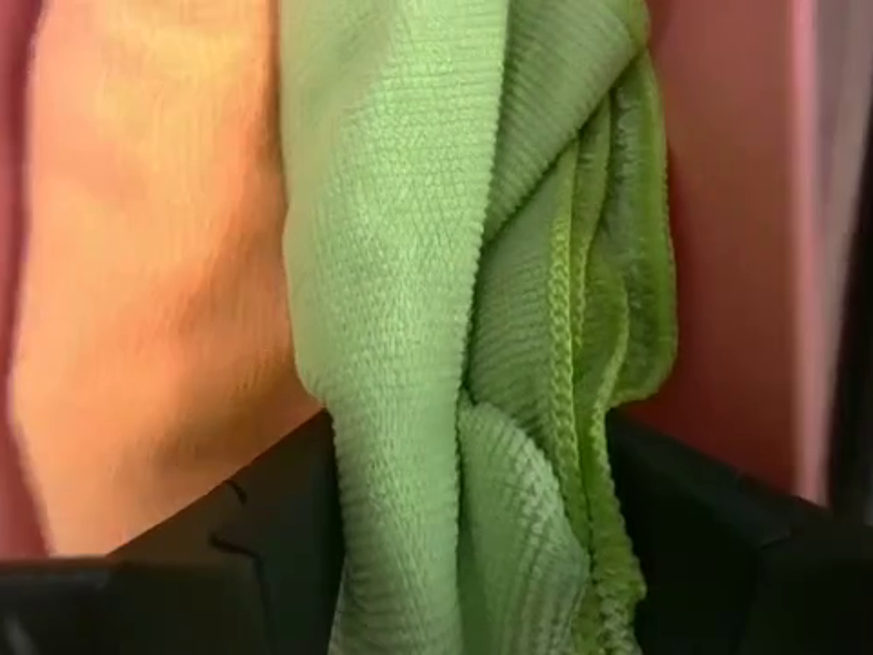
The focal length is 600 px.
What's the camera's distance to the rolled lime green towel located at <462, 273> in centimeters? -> 9.4 centimeters.
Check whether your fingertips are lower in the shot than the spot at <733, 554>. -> No.
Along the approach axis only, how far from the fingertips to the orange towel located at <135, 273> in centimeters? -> Roughly 1.1 centimeters.
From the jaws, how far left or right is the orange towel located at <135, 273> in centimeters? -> Looks like 6.4 centimeters to the left.
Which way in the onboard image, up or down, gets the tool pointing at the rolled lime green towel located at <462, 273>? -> Up, as the camera sees it.
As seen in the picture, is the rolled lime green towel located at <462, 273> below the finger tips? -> No.
